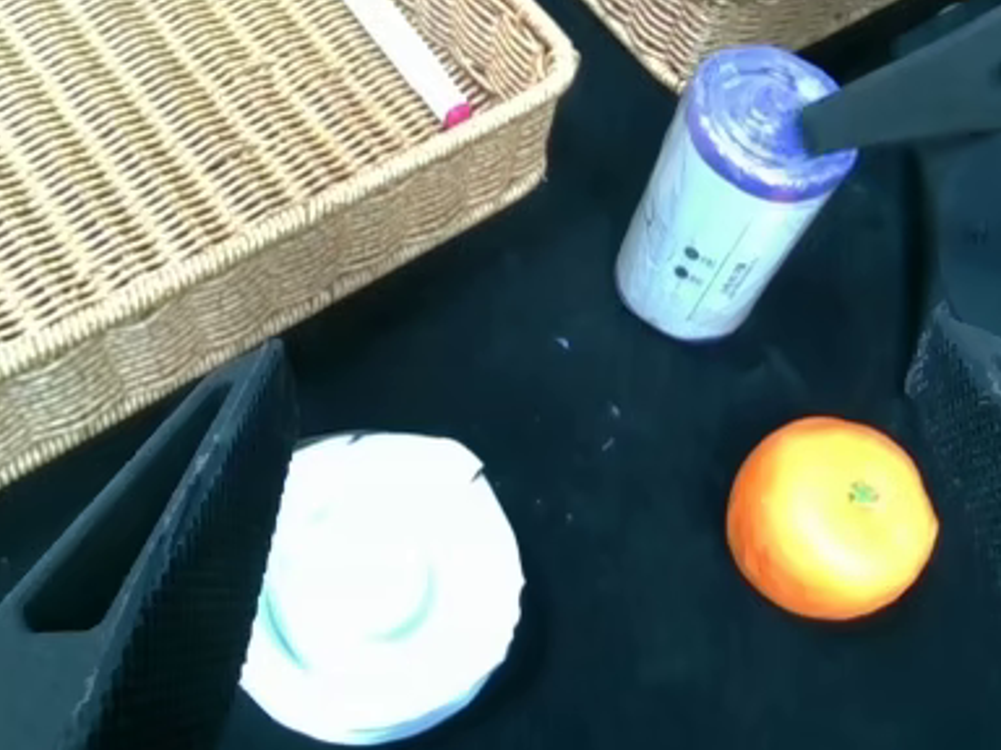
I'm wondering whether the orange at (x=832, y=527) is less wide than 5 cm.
No.
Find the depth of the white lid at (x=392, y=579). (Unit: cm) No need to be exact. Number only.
28
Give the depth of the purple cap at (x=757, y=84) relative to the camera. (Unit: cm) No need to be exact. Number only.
29
